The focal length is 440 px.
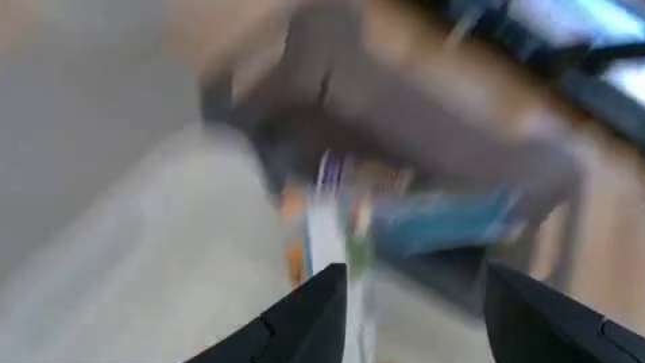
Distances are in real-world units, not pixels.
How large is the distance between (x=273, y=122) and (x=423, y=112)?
0.433ft

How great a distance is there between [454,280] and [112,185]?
20.4 centimetres

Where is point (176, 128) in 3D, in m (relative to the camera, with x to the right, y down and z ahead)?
(-0.091, -0.033, 0.284)

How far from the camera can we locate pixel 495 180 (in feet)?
1.14

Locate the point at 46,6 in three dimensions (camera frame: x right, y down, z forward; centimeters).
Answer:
(-17.0, -10.8, 29.0)

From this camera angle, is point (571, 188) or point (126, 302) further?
point (571, 188)

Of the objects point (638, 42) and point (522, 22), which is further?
point (522, 22)

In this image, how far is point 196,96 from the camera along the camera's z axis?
0.993ft

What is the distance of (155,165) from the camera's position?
0.27m

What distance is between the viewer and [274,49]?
35.1cm

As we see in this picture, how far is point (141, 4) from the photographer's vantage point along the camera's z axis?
0.31 metres

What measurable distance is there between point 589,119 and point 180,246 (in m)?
0.42

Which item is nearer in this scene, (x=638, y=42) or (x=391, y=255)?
(x=391, y=255)

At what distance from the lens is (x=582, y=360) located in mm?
56

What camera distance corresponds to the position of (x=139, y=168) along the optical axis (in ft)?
0.86

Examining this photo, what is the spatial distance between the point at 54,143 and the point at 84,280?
0.08 metres

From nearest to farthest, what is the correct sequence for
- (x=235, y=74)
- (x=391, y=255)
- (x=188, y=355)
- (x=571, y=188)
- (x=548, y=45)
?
(x=188, y=355), (x=391, y=255), (x=235, y=74), (x=571, y=188), (x=548, y=45)

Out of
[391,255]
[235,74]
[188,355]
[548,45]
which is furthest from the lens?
[548,45]

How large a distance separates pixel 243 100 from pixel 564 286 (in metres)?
0.27

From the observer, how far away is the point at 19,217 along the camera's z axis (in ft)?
0.75

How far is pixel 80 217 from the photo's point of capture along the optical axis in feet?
0.78

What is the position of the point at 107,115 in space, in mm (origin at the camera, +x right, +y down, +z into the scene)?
(-128, -39, 275)

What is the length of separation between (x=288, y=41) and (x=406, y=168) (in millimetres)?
141
